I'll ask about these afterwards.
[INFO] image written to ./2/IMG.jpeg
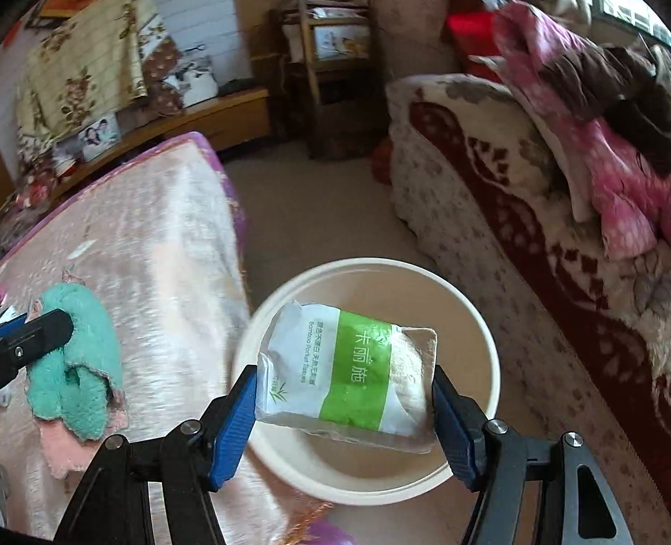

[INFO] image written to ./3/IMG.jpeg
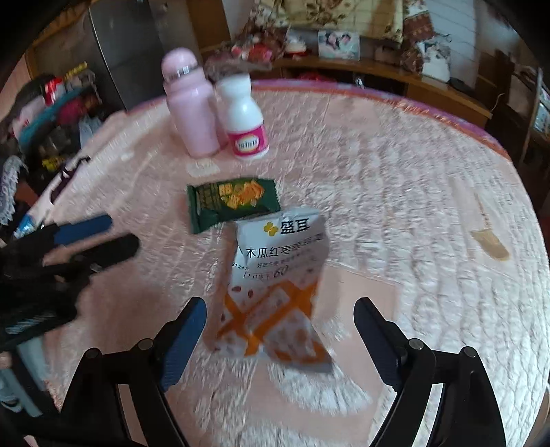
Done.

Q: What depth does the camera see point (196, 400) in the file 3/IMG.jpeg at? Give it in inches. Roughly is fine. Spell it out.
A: five inches
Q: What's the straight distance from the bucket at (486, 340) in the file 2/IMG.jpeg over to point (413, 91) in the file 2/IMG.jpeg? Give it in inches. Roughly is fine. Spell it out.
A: twenty-two inches
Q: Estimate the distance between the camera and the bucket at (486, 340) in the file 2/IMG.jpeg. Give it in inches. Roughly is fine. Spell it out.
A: ten inches
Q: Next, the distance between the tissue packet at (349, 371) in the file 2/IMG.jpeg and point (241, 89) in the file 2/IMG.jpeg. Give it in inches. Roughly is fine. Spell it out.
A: sixty-four inches
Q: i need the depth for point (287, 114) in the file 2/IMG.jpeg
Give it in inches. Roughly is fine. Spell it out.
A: fifty-eight inches
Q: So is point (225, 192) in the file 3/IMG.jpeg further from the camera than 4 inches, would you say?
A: yes
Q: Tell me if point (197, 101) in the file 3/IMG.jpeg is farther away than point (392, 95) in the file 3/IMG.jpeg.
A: no
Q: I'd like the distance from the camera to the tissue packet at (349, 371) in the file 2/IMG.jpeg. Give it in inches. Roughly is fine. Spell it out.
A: four inches
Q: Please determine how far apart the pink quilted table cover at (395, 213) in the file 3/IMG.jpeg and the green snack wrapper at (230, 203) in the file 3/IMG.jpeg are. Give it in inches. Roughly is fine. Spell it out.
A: six inches
